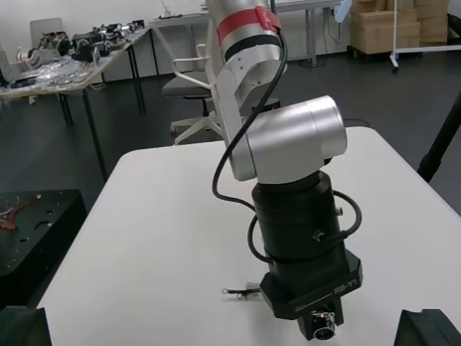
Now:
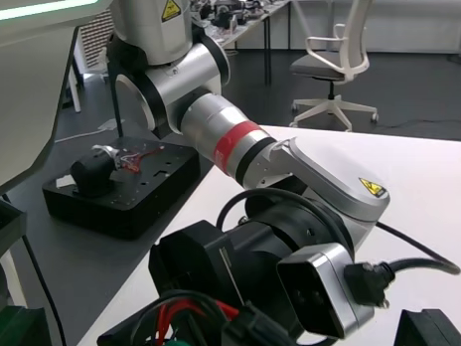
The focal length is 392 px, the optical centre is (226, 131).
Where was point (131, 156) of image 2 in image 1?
[4, 213]
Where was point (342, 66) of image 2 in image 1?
[210, 82]
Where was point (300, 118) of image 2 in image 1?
[180, 139]
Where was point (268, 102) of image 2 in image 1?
[146, 130]
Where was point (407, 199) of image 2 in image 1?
hidden
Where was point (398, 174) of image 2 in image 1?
hidden
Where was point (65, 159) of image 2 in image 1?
out of view
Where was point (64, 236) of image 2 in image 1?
out of view
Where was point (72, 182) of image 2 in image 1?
out of view
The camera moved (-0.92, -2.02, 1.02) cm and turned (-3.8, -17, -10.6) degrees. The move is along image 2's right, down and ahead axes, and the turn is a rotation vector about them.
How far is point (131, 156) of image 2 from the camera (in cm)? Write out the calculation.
Match in image 1: (4, 213)
Lens distortion: small
Corrected for the turn = (4, 213) rotated by (3.8, 17, 10.6) degrees = (132, 151)
Shift in y = 151 - 156 = -5 px, too small to triangulate
Estimated depth: about 218.1 cm
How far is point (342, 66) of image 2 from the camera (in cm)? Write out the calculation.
Match in image 1: (210, 82)
Lens distortion: small
Corrected for the turn = (210, 82) rotated by (3.8, 17, 10.6) degrees = (341, 62)
Shift in y = 62 - 66 = -4 px, too small to triangulate
Estimated depth: about 258.4 cm
